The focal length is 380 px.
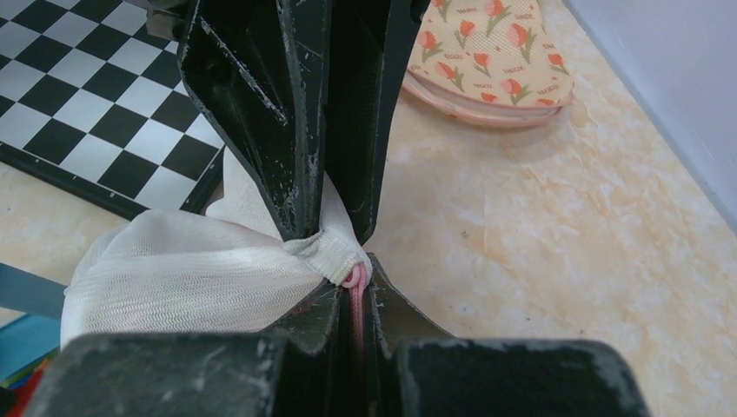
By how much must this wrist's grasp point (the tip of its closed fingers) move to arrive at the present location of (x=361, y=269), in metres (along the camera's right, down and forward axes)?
(0.002, -0.003, -0.037)

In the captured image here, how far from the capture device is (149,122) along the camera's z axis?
1.071 ft

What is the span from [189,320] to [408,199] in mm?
238

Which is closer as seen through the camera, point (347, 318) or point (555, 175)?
point (347, 318)

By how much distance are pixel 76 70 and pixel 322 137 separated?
363 millimetres

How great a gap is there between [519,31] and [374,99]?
14.56 inches

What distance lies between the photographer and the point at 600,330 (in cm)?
31.5

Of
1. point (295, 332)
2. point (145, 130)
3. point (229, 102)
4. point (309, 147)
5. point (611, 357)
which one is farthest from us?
point (145, 130)

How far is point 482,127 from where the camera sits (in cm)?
38.7

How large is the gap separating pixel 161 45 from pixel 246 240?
0.997 feet

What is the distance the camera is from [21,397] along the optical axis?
0.738ft

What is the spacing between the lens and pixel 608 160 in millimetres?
387

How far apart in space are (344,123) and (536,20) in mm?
394

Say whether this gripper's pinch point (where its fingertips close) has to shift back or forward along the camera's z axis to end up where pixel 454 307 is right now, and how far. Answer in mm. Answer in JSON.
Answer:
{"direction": "forward", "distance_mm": 162}

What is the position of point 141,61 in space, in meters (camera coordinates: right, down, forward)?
(-0.215, -0.141, 0.351)

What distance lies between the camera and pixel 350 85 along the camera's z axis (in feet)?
0.416

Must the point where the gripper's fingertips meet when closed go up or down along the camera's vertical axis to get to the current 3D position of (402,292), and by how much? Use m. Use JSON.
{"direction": "down", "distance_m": 0.047}

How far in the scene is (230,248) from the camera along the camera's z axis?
15.7cm

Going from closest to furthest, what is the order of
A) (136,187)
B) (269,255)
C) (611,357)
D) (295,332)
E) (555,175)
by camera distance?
(611,357) < (295,332) < (269,255) < (136,187) < (555,175)

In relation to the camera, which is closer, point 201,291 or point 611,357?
point 611,357

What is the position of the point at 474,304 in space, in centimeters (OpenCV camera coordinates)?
(8.9, 7.8, 31.3)

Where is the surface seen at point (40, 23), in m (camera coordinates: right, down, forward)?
(-0.315, -0.179, 0.357)

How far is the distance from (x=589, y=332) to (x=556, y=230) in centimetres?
9.2

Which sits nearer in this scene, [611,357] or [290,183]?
[611,357]

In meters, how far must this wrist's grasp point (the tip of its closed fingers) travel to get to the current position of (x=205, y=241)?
0.067

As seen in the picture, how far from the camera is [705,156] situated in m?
0.404

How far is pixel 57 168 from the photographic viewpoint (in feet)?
0.991
